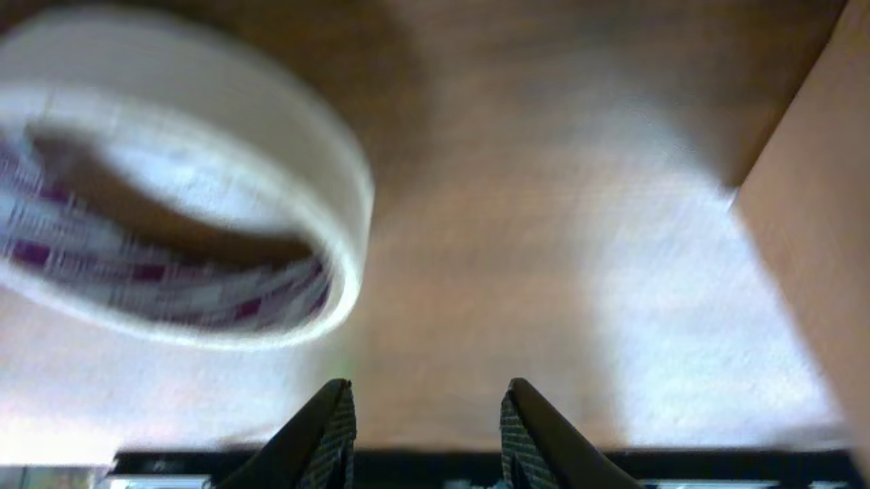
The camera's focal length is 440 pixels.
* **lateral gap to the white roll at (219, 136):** Left 4 cm.
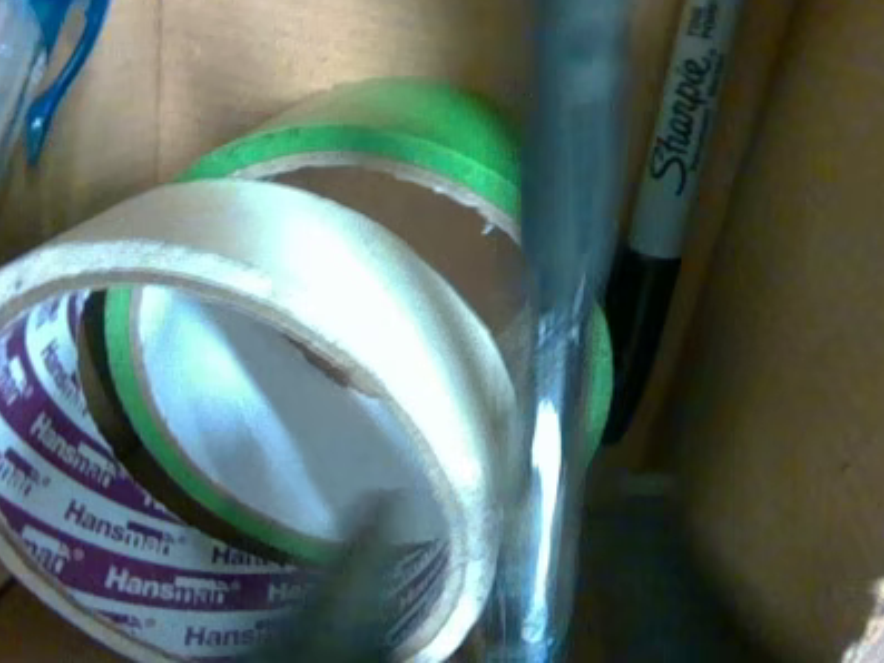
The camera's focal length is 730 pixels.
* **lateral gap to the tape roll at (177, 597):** Left 6 cm.
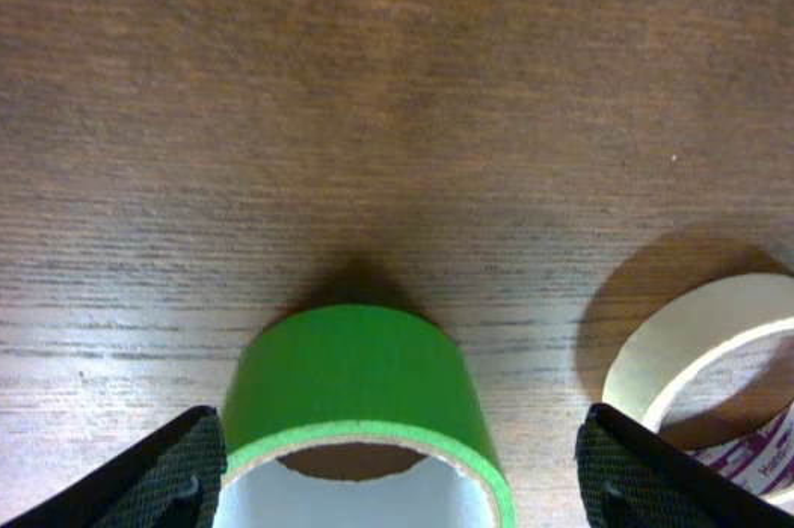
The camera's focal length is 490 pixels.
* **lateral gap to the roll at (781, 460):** Right 14 cm.
